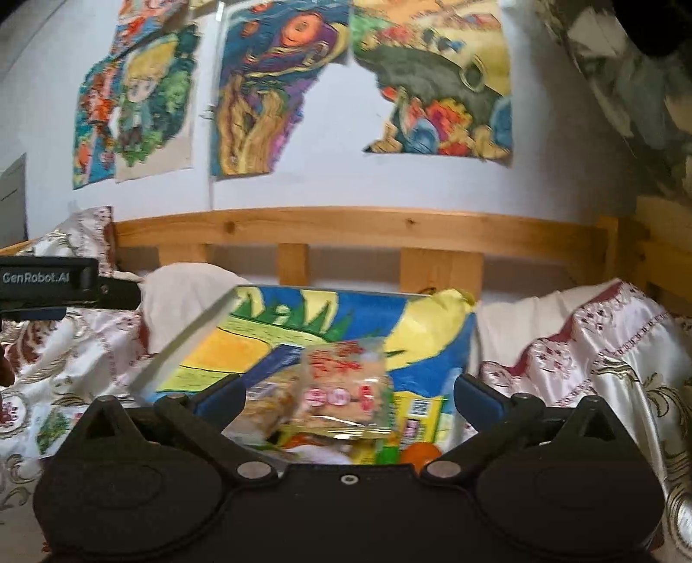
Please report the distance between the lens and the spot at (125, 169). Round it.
58 cm.
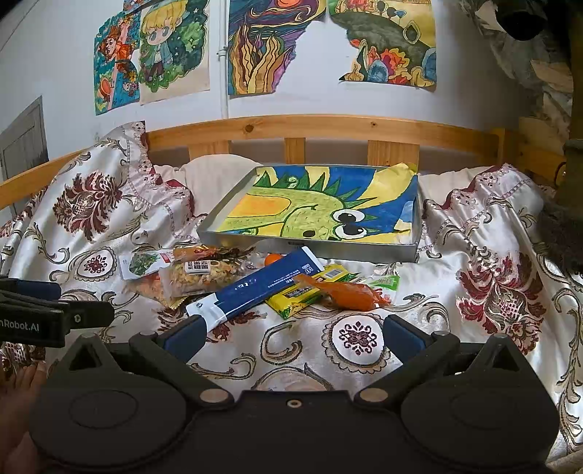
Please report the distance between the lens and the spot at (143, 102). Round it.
66 cm.
